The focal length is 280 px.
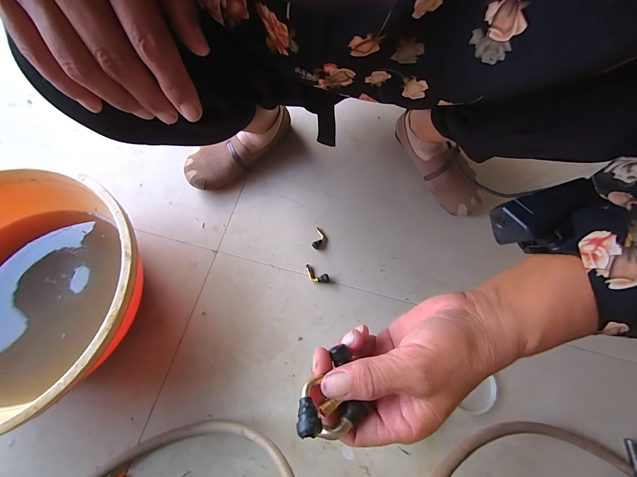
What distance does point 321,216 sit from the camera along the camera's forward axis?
56.7 centimetres

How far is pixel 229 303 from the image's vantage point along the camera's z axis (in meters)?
0.50

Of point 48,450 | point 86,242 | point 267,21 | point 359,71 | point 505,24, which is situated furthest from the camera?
point 86,242

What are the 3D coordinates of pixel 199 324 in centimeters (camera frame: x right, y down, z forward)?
(-20.6, 14.9, 48.9)

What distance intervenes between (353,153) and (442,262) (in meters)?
0.30

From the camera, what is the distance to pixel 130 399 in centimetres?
44.6

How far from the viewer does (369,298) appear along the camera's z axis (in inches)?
20.20

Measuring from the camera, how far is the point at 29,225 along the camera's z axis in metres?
0.51

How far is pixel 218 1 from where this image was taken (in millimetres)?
188

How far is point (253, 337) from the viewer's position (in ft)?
1.59

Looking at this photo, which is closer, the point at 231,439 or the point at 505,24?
the point at 505,24

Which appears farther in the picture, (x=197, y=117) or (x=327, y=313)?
(x=327, y=313)

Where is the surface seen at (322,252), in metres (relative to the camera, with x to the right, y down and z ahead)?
(0.008, 0.027, 0.535)

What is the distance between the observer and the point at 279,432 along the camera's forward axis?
0.43 m

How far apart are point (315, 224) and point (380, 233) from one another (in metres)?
0.13

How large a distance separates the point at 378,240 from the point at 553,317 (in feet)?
1.26

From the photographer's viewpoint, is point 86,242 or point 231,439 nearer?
point 231,439

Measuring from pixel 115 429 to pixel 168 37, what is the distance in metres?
0.54

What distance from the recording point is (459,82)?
8.01 inches

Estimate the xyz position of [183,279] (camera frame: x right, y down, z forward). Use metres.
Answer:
(-0.246, 0.074, 0.513)

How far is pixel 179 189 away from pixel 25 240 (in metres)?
0.29

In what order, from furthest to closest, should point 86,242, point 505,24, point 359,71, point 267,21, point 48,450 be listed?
1. point 86,242
2. point 48,450
3. point 359,71
4. point 267,21
5. point 505,24

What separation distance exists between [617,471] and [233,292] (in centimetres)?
66.7
